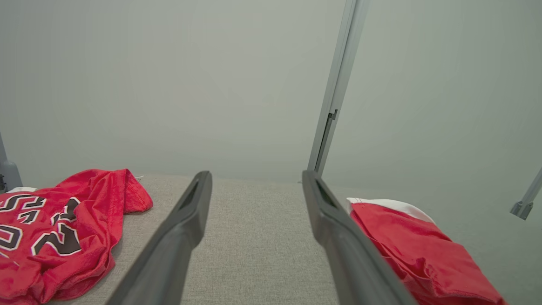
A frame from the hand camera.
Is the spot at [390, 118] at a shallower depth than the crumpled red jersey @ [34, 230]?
no
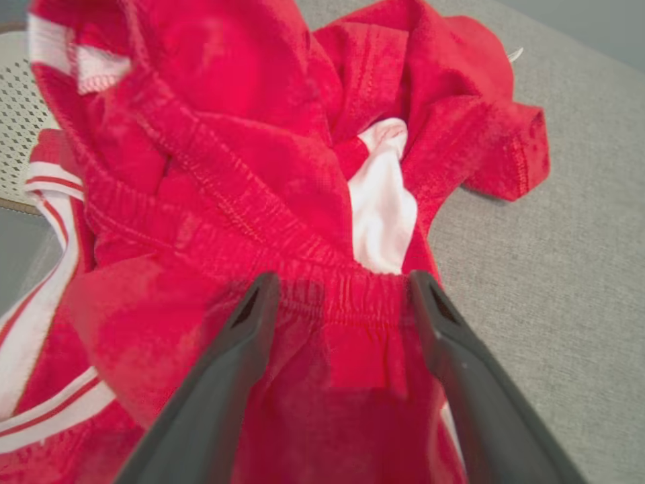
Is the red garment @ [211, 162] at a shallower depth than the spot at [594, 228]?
yes
